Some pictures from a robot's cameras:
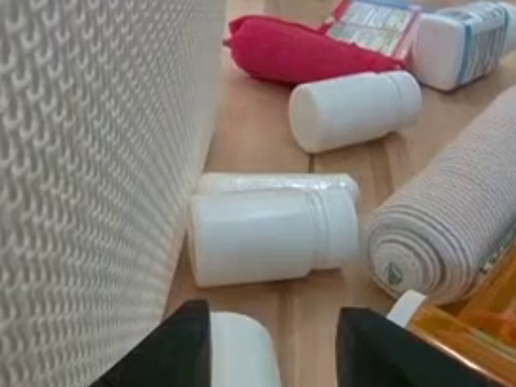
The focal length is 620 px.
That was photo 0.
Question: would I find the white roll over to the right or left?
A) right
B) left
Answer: A

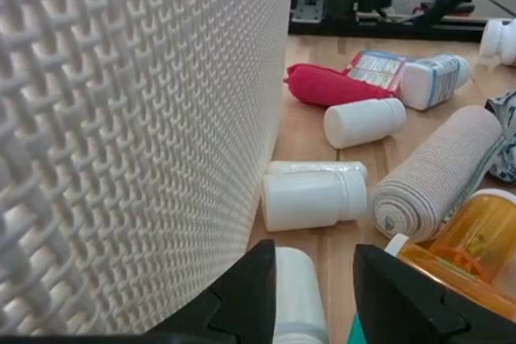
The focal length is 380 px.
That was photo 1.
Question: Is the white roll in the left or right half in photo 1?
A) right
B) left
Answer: A

